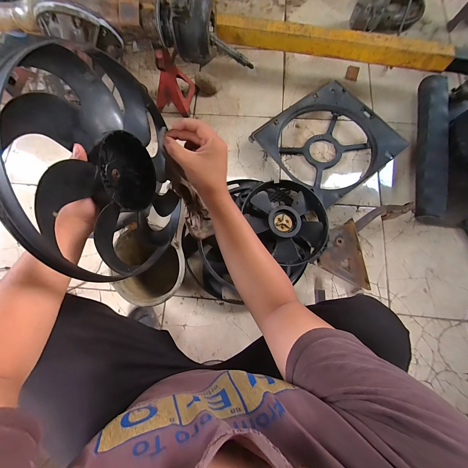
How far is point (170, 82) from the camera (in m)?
0.84
